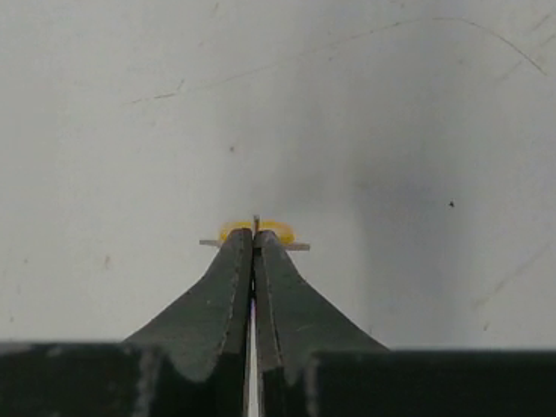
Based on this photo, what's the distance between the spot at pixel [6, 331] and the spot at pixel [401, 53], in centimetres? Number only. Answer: 22.4
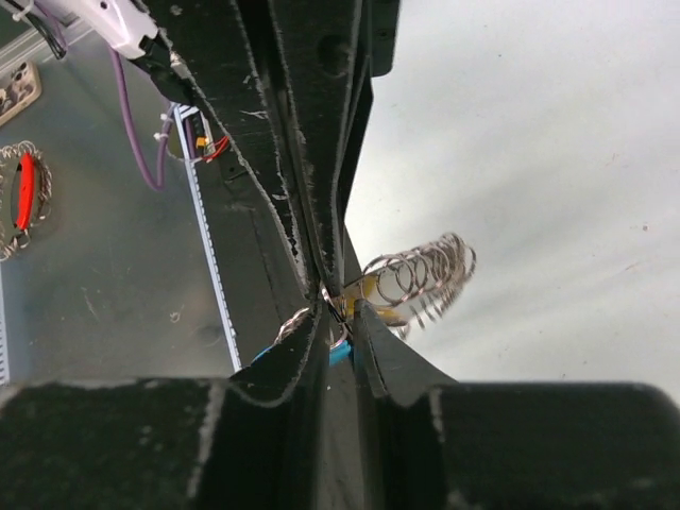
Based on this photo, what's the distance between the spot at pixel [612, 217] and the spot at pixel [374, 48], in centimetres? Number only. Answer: 31.8
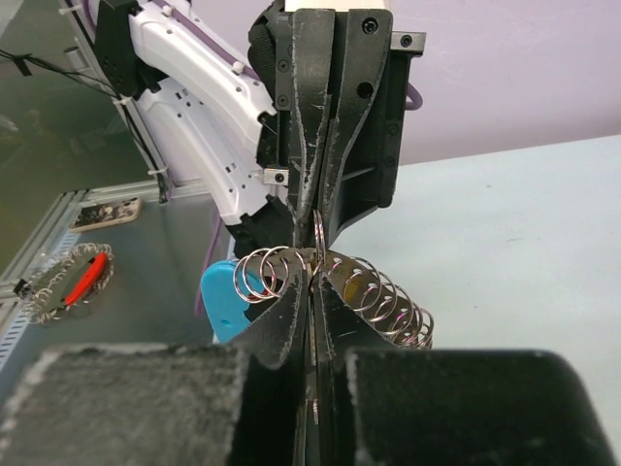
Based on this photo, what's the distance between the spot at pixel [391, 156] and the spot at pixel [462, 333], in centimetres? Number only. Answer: 37.4
